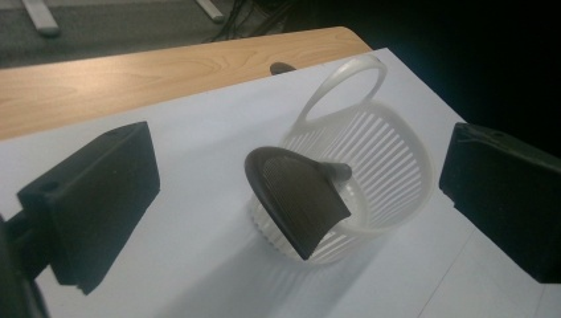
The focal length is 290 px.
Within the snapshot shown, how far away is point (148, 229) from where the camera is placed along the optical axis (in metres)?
0.214

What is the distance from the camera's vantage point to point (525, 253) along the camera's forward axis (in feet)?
0.219

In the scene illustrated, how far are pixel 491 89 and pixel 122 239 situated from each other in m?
1.031

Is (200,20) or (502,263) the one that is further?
(200,20)

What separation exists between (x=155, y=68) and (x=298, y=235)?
0.309 m

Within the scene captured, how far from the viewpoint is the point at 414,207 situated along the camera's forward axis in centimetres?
19.9

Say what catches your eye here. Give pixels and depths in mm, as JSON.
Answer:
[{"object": "white basket", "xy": [389, 164], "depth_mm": 264}]

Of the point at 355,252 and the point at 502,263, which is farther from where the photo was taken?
the point at 502,263

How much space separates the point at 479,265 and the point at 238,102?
0.324m

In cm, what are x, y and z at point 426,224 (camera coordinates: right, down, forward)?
(16.4, 7.3, 32.1)

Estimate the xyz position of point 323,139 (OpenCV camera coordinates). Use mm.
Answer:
(37, -17, 250)

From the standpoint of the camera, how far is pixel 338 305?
0.233m

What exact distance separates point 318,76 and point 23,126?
33.5 cm

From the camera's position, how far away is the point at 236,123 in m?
0.306

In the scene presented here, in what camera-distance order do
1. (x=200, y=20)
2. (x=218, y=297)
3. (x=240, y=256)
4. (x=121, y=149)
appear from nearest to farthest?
1. (x=121, y=149)
2. (x=218, y=297)
3. (x=240, y=256)
4. (x=200, y=20)

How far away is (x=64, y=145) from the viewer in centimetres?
22.7

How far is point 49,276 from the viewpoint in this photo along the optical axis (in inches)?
7.00

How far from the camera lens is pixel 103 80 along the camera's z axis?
30.0 cm
